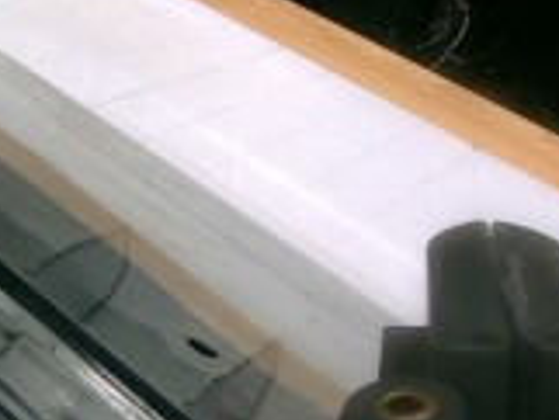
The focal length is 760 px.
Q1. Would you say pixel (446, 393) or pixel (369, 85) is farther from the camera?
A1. Pixel (369, 85) is further away.

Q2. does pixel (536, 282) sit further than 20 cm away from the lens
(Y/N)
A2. N

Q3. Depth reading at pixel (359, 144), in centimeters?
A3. Roughly 34.4 cm.

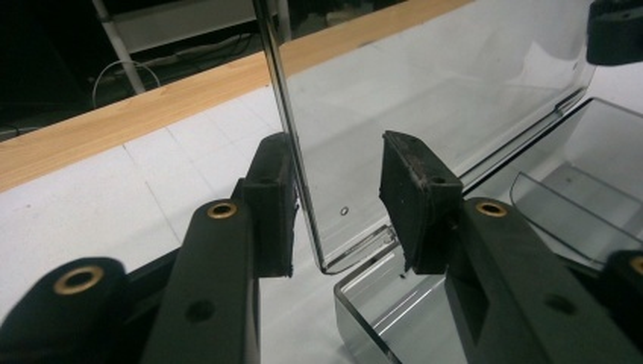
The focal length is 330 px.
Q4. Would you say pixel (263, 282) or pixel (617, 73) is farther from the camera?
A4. Pixel (617, 73) is further away.

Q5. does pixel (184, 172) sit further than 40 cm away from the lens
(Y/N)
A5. N

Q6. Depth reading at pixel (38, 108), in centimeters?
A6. Roughly 130.8 cm.

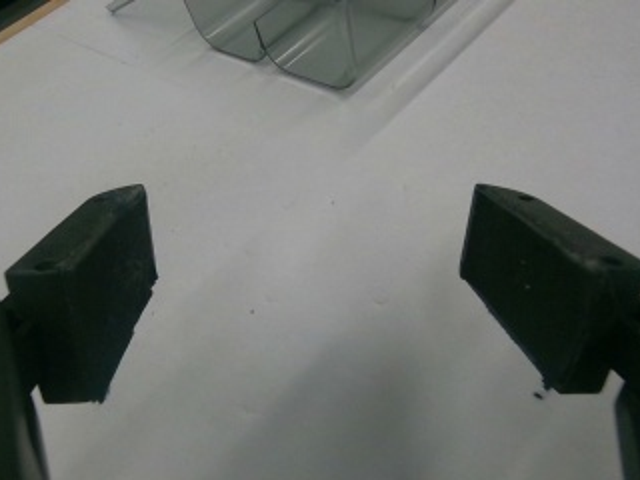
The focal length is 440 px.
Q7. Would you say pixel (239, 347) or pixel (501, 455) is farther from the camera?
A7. Pixel (239, 347) is further away.

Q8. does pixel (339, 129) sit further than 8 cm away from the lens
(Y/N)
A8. Y

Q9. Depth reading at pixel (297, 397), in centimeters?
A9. Roughly 12.3 cm.

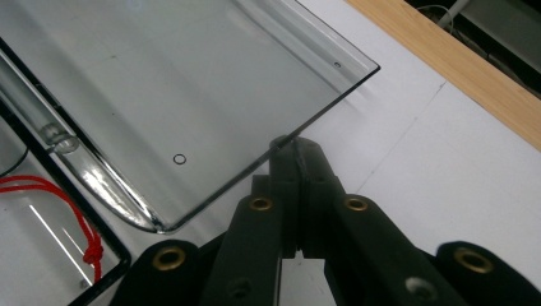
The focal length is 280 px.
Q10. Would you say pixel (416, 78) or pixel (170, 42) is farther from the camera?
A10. Pixel (416, 78) is further away.

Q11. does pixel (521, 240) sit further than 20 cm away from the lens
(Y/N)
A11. N

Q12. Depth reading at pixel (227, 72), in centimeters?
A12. Roughly 13.8 cm.

